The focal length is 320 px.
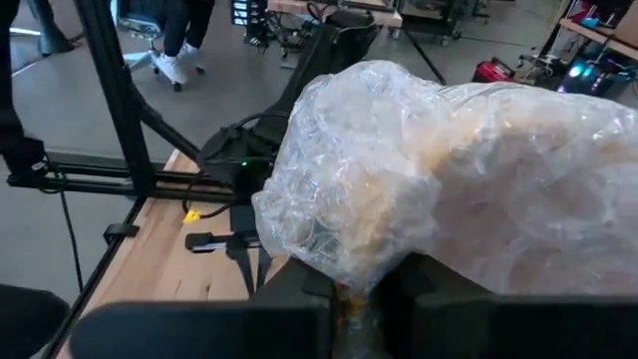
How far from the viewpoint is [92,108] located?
7.801 ft

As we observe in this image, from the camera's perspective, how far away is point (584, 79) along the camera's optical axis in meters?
2.59

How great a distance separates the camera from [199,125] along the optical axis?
88.87 inches

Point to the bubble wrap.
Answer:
(351,271)

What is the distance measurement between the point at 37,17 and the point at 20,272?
8.521ft

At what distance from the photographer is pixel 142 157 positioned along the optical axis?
2.168ft

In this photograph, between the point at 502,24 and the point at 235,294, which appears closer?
the point at 235,294

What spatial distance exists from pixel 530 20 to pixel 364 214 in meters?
5.43

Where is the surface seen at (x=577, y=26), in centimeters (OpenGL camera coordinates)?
(198.4, 117.9, -243.7)

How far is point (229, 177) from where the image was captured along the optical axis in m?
0.42

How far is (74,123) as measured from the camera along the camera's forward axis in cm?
220.4

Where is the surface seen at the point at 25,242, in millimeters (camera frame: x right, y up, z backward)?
(-1299, -274, -1423)

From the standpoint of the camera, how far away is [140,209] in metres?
0.70

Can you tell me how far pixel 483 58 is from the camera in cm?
388.2

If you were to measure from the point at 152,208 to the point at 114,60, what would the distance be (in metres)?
0.31

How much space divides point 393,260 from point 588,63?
3444 mm

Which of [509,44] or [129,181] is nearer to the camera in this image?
[129,181]

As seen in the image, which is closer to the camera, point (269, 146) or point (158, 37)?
point (269, 146)
